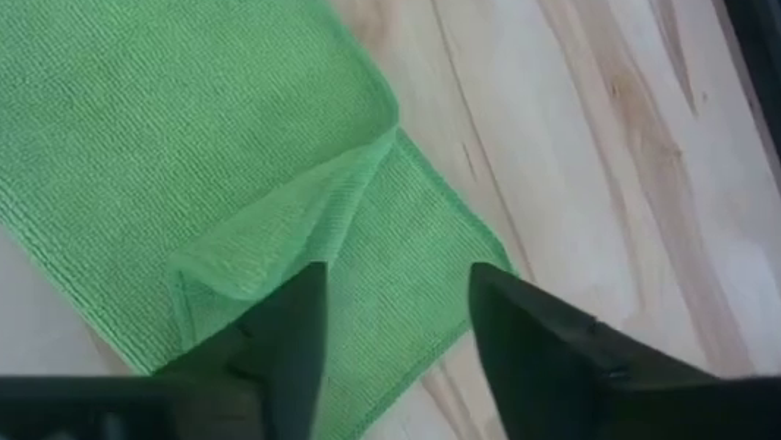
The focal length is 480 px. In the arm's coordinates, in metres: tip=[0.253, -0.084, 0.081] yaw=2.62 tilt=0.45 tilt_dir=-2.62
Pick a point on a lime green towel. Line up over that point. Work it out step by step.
Lime green towel: at (135, 78)
Where the gripper would land: (327, 250)
Gap right in the image ≈ -0.076 m
Gap up in the image ≈ 0.068 m
Image right, in the arm's axes = (cos(yaw), sin(yaw)) = (cos(2.62), sin(2.62)) = (-0.867, 0.498)
Image up, in the arm's axes = (-sin(yaw), cos(yaw)) = (-0.498, -0.867)
Move = gap right × image right + gap up × image up = -0.076 × (-0.867, 0.498) + 0.068 × (-0.498, -0.867) = (0.032, -0.097) m
Goal = tip + move = (0.253, -0.084) + (0.032, -0.097) = (0.285, -0.181) m
Length of the move = √(0.032² + (-0.097)²) = 0.102 m
Already lined up (within 0.02 m)? 0.102 ≥ 0.02, so no
